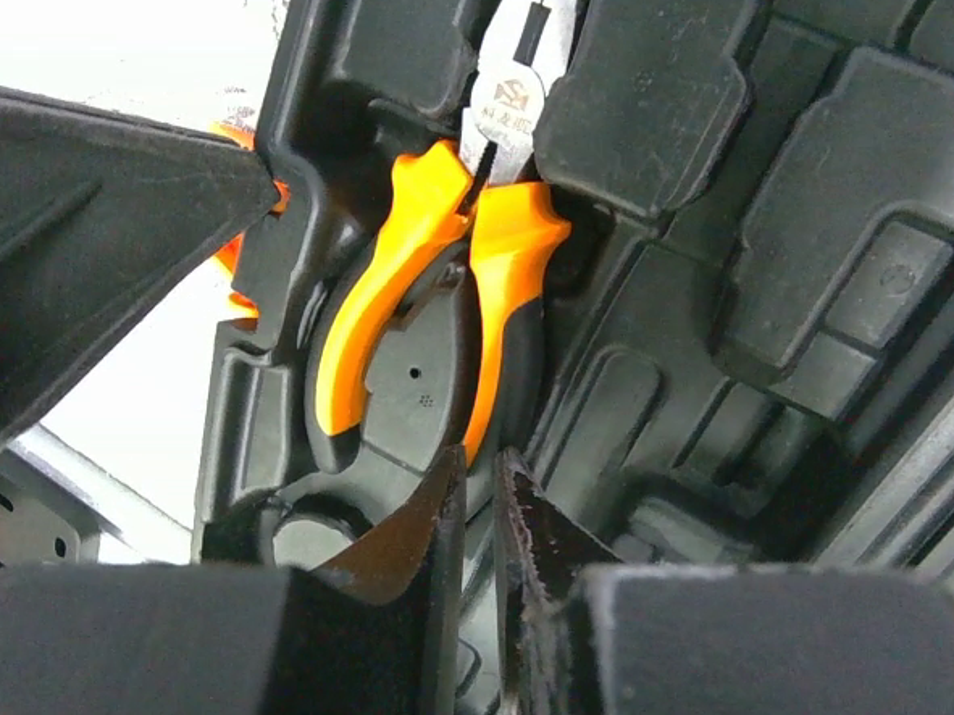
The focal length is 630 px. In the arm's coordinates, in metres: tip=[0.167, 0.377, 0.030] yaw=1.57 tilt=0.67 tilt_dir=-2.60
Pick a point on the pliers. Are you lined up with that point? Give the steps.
Pliers: pixel (451, 191)
Where the gripper would land if lowered vertically: (480, 462)
Gap right in the picture ~ -0.005 m
Gap up in the picture ~ 0.061 m
Picture right, in the arm's axes = (cos(yaw), sin(yaw)) = (cos(1.57), sin(1.57)) = (0.001, 1.000)
Picture up, in the arm's axes = (-sin(yaw), cos(yaw)) = (-1.000, 0.001)
Move = gap right * picture right + gap up * picture up = -0.005 * (0.001, 1.000) + 0.061 * (-1.000, 0.001) = (-0.061, -0.005) m
Target = tip + move = (0.167, 0.377) + (-0.061, -0.005) = (0.106, 0.372) m
Distance to move = sqrt((-0.061)**2 + (-0.005)**2) = 0.061 m
Lined up (within 0.02 m)? 0.061 >= 0.02, so no
